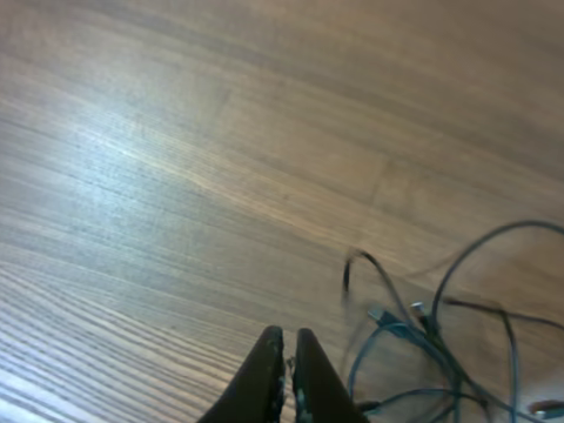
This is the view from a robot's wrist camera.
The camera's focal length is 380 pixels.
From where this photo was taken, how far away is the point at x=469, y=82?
Roughly 384 millimeters from the viewpoint.

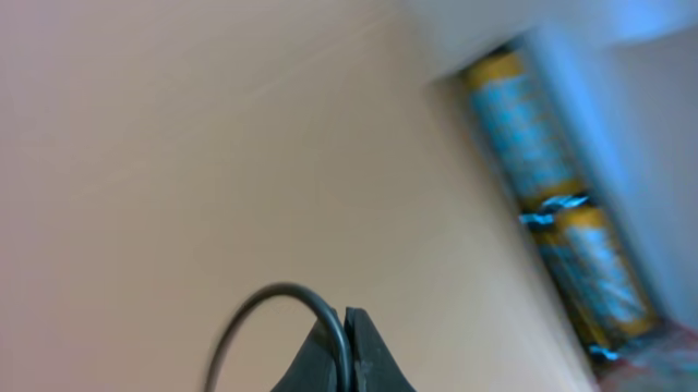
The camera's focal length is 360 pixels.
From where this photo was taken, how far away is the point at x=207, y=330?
Roughly 392 millimeters from the viewpoint.

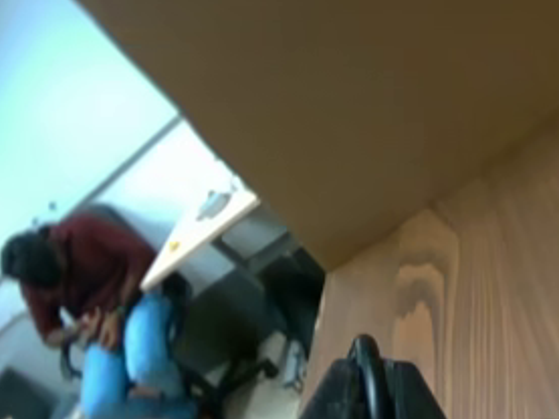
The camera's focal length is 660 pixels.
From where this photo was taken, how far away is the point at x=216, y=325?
Roughly 2963 millimeters from the viewpoint.

